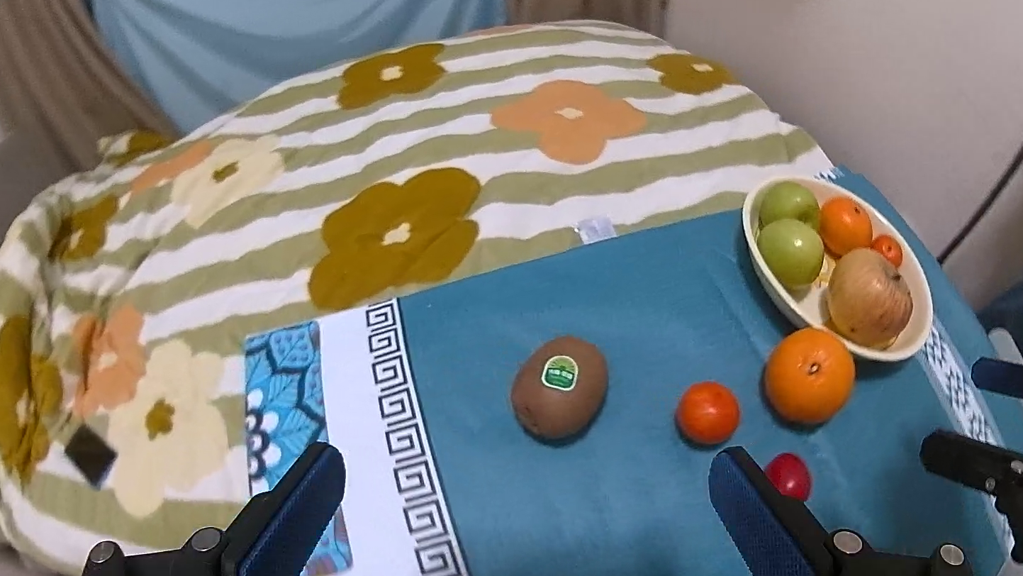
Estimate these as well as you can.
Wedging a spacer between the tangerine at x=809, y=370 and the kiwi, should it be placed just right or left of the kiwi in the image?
right
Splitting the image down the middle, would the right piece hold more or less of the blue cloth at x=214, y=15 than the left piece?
less
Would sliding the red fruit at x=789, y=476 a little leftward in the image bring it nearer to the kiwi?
yes
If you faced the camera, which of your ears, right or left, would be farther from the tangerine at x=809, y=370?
right
